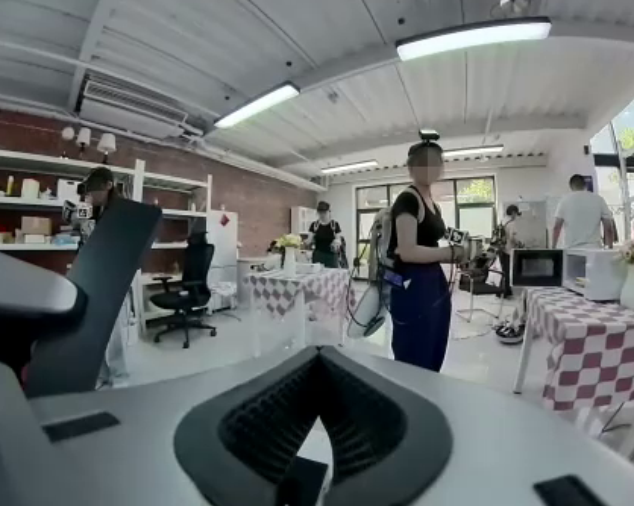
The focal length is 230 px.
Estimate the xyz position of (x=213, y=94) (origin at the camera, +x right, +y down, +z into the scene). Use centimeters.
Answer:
(-133.0, -199.1, 239.0)

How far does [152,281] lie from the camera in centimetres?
232.3

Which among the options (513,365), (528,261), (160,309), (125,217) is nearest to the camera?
(125,217)

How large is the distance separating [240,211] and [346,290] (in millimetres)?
3056

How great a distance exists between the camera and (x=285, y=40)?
1.614 meters

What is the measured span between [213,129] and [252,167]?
126.2cm

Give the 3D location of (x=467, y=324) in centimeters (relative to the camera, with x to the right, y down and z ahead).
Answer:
(191.4, 94.0, 255.3)

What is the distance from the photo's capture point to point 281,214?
17.634 ft

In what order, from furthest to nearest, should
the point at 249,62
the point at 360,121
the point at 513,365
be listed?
1. the point at 360,121
2. the point at 249,62
3. the point at 513,365

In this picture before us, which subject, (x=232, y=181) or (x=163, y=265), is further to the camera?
(x=232, y=181)

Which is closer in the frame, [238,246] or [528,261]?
[528,261]

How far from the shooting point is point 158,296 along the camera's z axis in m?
2.178

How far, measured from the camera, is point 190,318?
265.5cm

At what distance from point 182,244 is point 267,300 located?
172.1 centimetres

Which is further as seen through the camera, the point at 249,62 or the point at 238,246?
the point at 238,246

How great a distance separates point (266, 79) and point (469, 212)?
4718 millimetres

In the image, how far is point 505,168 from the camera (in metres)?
3.821

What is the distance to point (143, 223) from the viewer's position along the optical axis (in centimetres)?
15.1

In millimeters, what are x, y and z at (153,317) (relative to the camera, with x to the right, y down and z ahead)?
(-1964, 797, 2406)

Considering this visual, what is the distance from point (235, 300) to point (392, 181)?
4.072 metres

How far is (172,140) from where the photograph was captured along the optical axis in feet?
9.559

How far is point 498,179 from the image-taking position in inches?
155.26

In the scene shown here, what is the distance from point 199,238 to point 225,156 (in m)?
1.862
